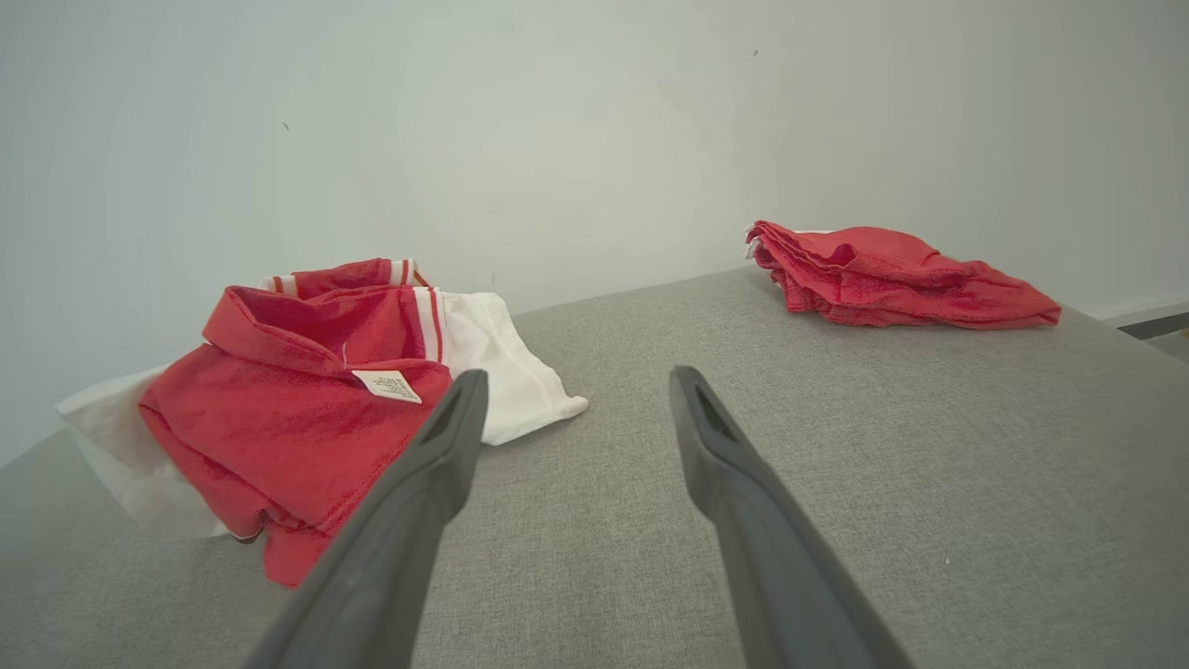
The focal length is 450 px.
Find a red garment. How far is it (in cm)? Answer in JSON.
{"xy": [279, 435], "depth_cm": 22.5}
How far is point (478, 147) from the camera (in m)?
0.552
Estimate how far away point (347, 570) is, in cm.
6.1
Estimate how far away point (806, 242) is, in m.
0.356
